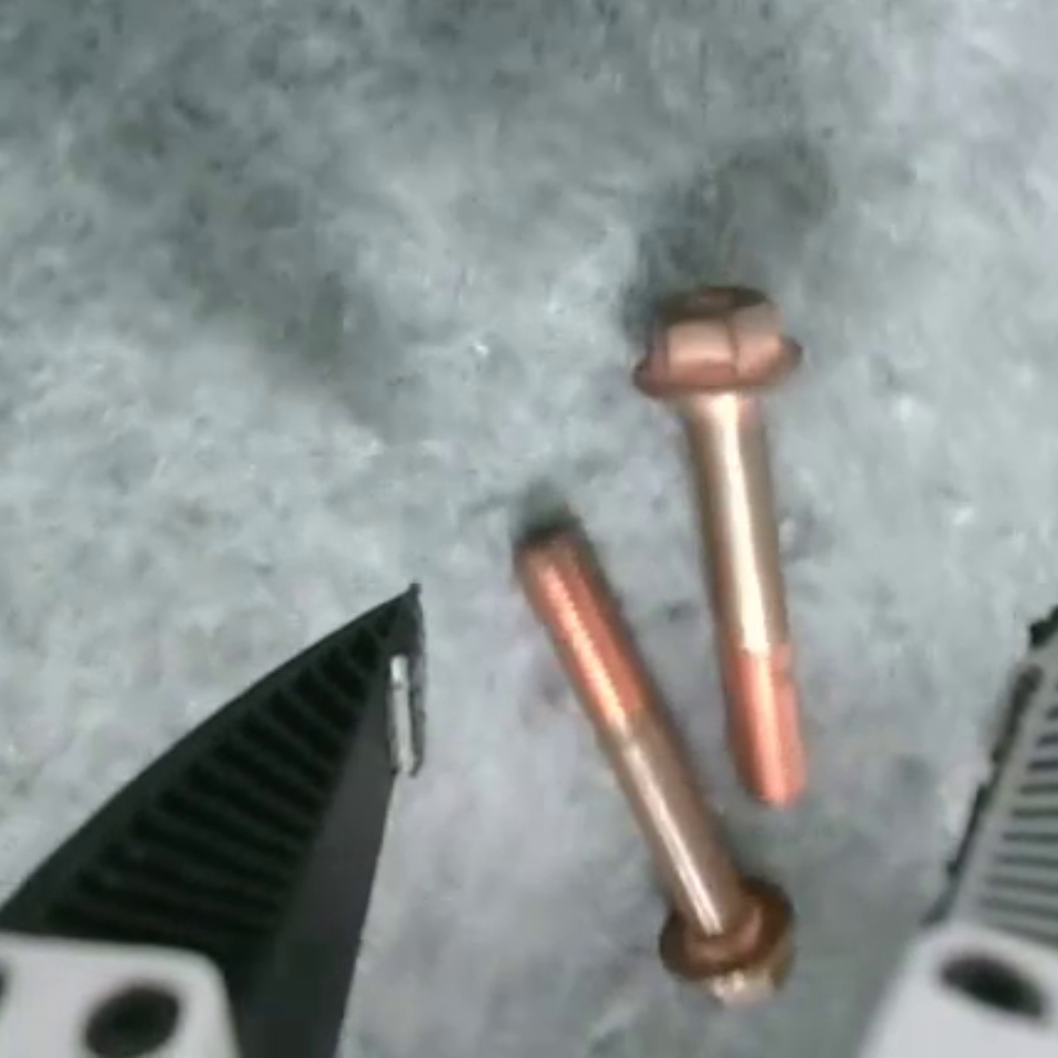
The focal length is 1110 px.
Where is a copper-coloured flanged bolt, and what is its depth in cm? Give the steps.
Location: (727, 923)
Edge pixels: (516, 556), (762, 996)
Span in pixels = sqrt((762 - 516)^2 + (996 - 556)^2) = 504 px
True span: about 7.3 cm
Depth = focal length * true span / span in pixels = 1110 * 7.3 / 504 = 16.1 cm
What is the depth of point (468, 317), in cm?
14.1
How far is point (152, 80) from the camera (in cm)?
12.8
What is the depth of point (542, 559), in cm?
14.5
